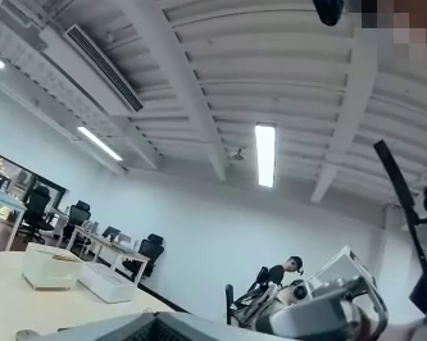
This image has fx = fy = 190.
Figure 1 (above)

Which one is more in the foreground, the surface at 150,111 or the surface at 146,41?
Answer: surface at 146,41
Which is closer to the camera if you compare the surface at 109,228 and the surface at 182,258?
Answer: surface at 109,228
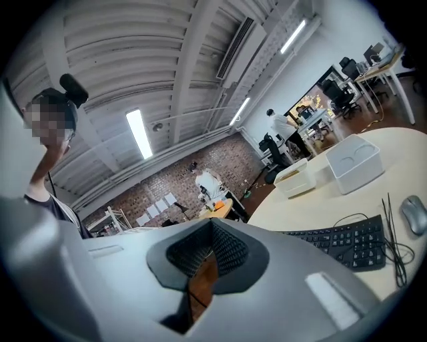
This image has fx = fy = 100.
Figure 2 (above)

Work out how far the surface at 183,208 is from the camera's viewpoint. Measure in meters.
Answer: 1.61
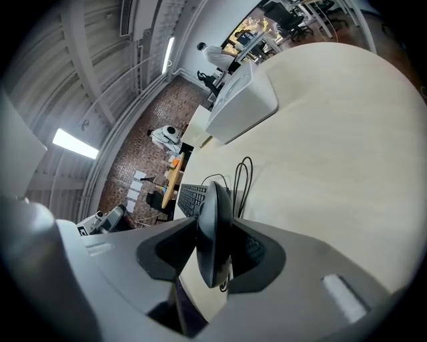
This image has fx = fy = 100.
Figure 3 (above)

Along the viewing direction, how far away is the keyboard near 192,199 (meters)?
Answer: 0.33
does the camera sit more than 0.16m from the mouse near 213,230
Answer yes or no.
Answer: No.
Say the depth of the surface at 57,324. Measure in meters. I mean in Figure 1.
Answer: 0.28
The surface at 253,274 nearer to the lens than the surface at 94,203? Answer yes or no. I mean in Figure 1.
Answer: Yes.
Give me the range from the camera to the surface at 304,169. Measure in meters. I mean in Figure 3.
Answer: 0.10
